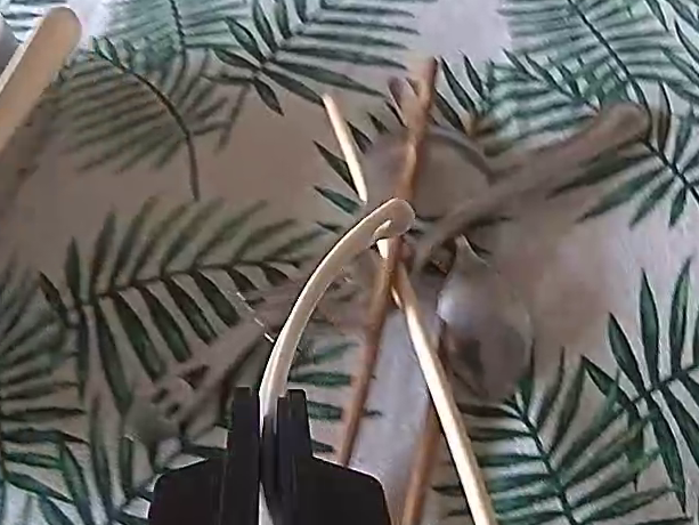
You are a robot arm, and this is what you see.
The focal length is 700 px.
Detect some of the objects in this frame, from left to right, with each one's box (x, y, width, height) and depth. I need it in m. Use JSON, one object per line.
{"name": "metal fork", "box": [125, 277, 238, 169], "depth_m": 0.236}
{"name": "wooden chopstick", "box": [336, 58, 103, 409], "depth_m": 0.276}
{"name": "metal spoon", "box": [361, 123, 129, 98], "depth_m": 0.258}
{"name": "metal spoon", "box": [437, 239, 97, 163], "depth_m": 0.222}

